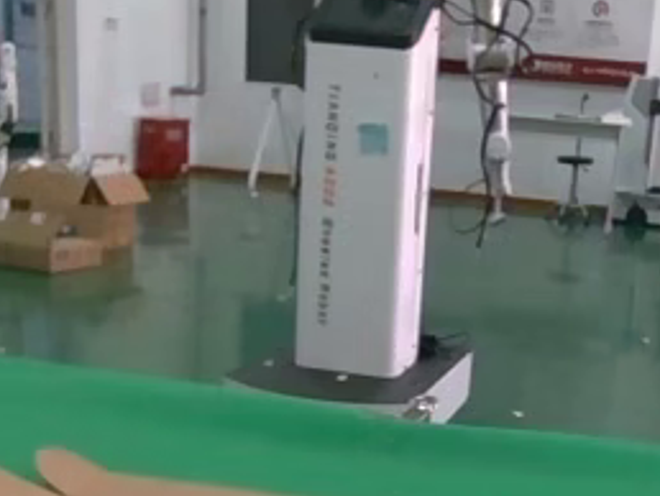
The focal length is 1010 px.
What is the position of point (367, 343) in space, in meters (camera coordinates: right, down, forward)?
(0.100, 0.253, 2.658)

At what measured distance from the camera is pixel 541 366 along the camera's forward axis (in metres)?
3.721

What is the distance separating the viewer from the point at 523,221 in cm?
659.5

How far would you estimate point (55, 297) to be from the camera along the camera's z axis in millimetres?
4587

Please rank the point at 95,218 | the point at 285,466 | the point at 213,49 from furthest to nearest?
the point at 213,49
the point at 95,218
the point at 285,466

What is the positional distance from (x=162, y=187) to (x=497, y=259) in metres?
2.759

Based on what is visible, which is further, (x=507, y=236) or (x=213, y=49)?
(x=213, y=49)

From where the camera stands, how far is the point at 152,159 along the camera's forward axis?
7.378 m

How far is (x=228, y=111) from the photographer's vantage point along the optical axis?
7.457m

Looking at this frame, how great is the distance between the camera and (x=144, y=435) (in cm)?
80.8

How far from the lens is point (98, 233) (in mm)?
5443

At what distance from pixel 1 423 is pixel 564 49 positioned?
6162 millimetres

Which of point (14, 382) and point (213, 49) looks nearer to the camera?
point (14, 382)

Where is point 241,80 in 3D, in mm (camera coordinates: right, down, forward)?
(-574, -1137, 7366)

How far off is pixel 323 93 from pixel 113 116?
15.865ft

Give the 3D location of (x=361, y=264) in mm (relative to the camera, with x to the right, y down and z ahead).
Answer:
(87, 45, 2611)

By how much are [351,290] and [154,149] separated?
496.7cm

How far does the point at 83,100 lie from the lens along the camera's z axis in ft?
22.886

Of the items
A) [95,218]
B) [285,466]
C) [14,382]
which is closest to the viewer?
[285,466]

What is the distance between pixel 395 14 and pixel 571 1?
4316 mm

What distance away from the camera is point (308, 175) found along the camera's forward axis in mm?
2605

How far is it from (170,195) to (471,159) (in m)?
2.066

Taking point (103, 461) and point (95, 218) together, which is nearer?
point (103, 461)
